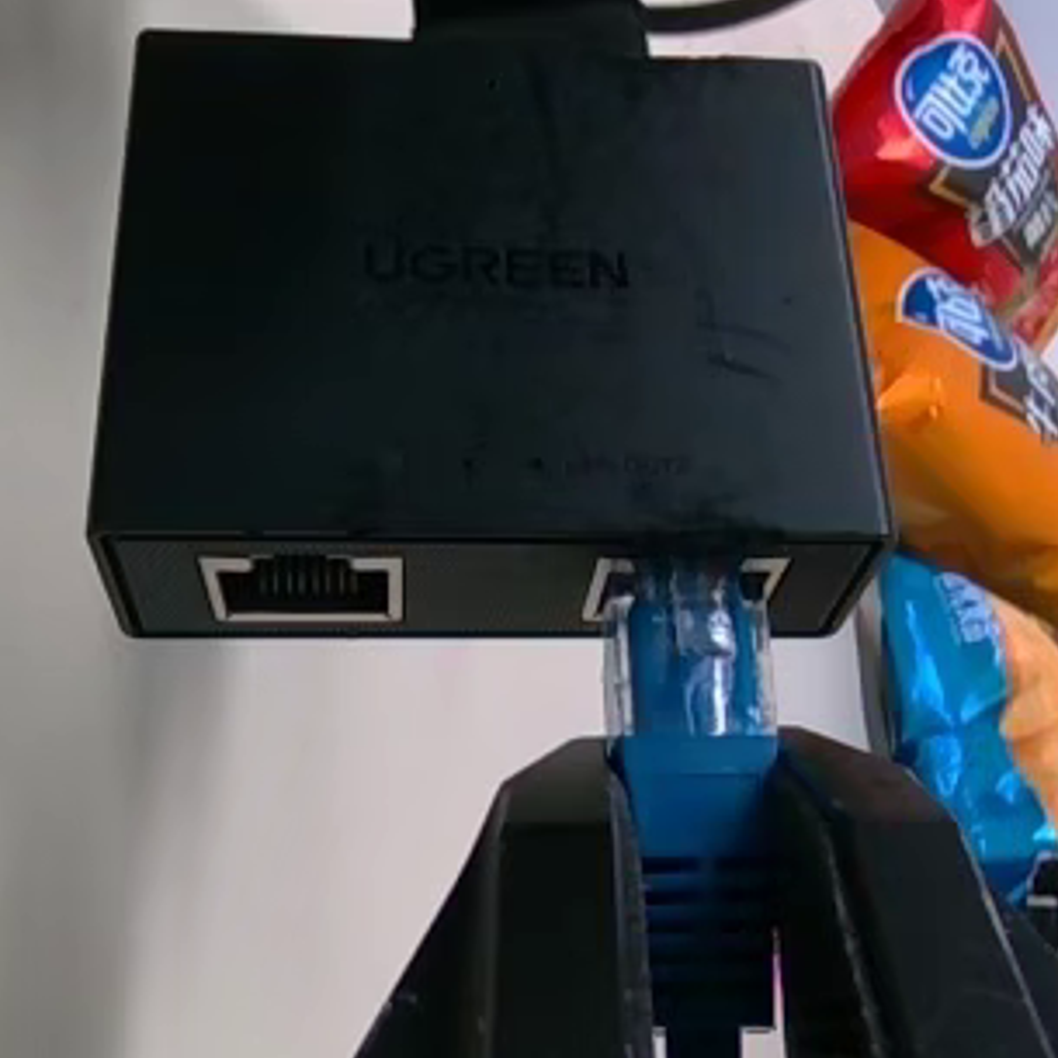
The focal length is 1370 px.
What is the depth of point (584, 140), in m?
0.125
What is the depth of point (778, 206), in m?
0.125
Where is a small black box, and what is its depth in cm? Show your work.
Pixel: (487, 324)
Endpoints: (109, 333), (858, 333)
Span in the image = 858 - 109 = 749 px
True span ~ 6.4 cm
Depth = focal length * true span / span in the image = 1370 * 6.4 / 749 = 11.7 cm
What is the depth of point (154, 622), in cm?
11.9
